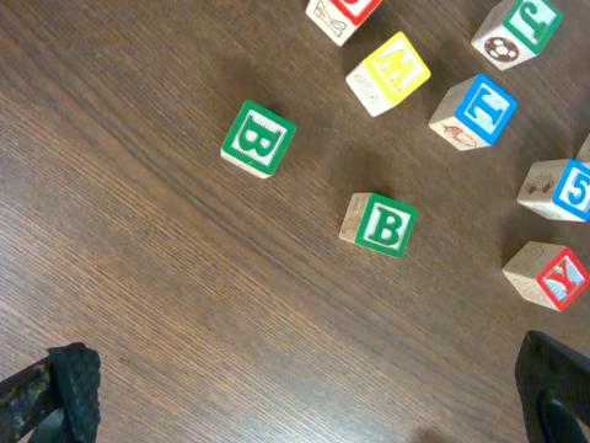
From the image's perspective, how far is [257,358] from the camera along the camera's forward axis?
0.243 metres

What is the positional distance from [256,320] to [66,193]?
12.9cm

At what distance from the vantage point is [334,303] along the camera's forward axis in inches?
9.82

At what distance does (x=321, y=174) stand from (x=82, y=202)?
13.7cm

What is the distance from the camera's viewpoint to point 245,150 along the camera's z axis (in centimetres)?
20.7

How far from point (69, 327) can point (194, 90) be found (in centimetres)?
15.1

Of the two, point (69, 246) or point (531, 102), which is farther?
point (531, 102)

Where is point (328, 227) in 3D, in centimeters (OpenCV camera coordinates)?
(2.1, 0.3, 24.6)

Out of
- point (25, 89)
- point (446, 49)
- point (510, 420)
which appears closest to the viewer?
point (25, 89)

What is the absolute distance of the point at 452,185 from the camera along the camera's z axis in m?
0.259

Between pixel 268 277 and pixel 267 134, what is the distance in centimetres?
8.5

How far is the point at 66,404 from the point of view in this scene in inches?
3.27

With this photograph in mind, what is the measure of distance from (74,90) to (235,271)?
134 mm

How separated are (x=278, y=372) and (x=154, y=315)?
82 millimetres

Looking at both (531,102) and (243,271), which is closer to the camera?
(243,271)

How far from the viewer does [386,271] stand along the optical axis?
254 mm

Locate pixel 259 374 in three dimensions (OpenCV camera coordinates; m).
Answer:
(-0.021, 0.094, 0.244)

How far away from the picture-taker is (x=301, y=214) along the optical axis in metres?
0.242

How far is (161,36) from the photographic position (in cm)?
22.3

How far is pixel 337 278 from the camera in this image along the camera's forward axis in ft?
0.816

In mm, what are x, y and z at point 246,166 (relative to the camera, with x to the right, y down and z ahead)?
(-26, -29, 215)

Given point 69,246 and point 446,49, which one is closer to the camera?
point 69,246

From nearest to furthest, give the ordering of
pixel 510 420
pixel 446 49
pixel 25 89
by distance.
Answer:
pixel 25 89
pixel 446 49
pixel 510 420
